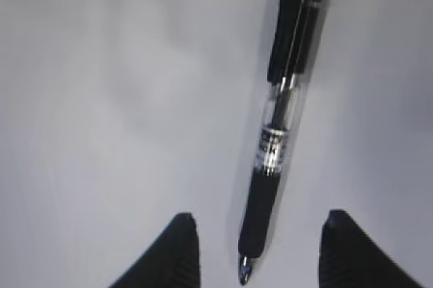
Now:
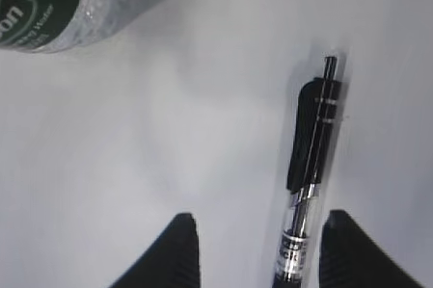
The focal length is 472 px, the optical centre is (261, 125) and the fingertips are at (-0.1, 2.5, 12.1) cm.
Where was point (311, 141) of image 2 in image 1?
[294, 26]
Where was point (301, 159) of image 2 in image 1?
[283, 48]
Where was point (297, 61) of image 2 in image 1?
out of view
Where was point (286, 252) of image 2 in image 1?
[266, 146]
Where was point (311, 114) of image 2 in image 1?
out of view
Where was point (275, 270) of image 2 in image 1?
[254, 164]
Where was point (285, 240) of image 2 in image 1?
[265, 133]
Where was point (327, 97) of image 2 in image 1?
out of view
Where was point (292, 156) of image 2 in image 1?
[274, 44]
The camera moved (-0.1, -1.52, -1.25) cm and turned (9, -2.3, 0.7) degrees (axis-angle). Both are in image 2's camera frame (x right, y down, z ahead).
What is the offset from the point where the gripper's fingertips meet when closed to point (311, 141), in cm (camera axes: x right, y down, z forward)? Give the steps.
Same point in image 1: (294, 26)
Lens distortion: small
Without the rotation = (294, 26) rotated by (-9, 2.3, -0.7) degrees = (312, 101)
Shift in y = 101 - 141 = -40 px
Pixels from centre = 101 - 125 = -24 px
Depth = (focal length * move down - pixels from centre * move ahead) / shift = (472 * (-1.52) - (-24) * (-1.25)) / (-40) = (-717.44 - 30) / (-40) = -747.44 / (-40) = 18.7 cm
Right of the camera = (x - centre x) * depth / focal length = (311 - 261) * 18.7 / 472 = 2.0 cm
Down from the camera = (y - centre y) * depth / focal length = (141 - 125) * 18.7 / 472 = 0.6 cm
From the fingertips = (right, down, depth) - fingertips = (2.0, 0.6, 18.7) - (-0.1, 2.5, 12.1) = (2.1, -1.9, 6.6) cm
Between the fingers? no
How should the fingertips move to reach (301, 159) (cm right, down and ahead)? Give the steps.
Same point in image 1: (283, 48)
Lens distortion: small
Without the rotation = (283, 48) rotated by (-9, 2.3, -0.7) degrees = (301, 122)
Shift in y = 122 - 159 = -37 px
Pixels from centre = 122 - 125 = -3 px
Depth = (focal length * move down - pixels from centre * move ahead) / shift = (472 * (-1.52) - (-3) * (-1.25)) / (-37) = (-717.44 - 3.75) / (-37) = -721.19 / (-37) = 19.5 cm
Right of the camera = (x - centre x) * depth / focal length = (301 - 261) * 19.5 / 472 = 1.7 cm
Down from the camera = (y - centre y) * depth / focal length = (159 - 125) * 19.5 / 472 = 1.4 cm
From the fingertips = (right, down, depth) - fingertips = (1.7, 1.4, 19.5) - (-0.1, 2.5, 12.1) = (1.8, -1.1, 7.4) cm
Between the fingers? no
